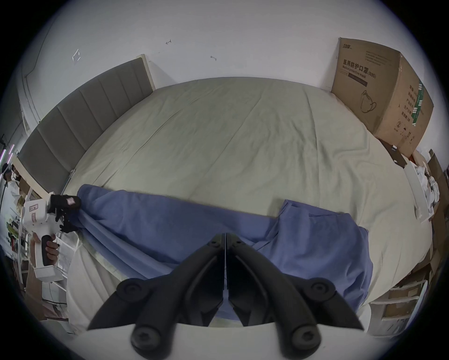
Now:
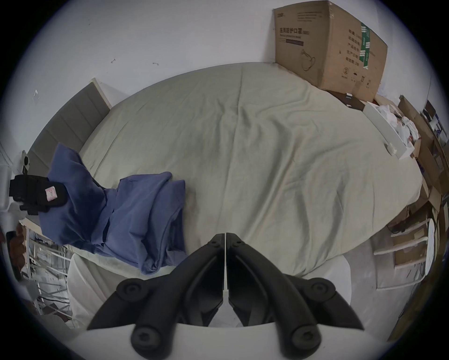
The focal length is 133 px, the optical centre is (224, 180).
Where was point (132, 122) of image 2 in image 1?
[186, 114]
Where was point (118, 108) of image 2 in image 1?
[163, 92]
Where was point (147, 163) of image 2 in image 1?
[213, 176]
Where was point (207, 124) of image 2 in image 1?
[288, 150]
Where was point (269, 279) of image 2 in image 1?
on the gripper
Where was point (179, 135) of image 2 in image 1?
[256, 152]
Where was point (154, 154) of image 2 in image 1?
[223, 167]
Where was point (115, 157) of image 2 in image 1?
[161, 149]
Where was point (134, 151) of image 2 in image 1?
[192, 152]
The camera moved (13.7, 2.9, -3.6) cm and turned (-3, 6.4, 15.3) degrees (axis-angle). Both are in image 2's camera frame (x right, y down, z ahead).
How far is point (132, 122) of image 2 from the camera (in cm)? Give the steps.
Match in image 1: (186, 114)
Lens distortion: too large to triangulate
Depth ≈ 44.0 cm
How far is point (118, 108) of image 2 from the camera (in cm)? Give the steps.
Match in image 1: (163, 92)
Lens distortion: too large to triangulate
Depth ≈ 69.1 cm
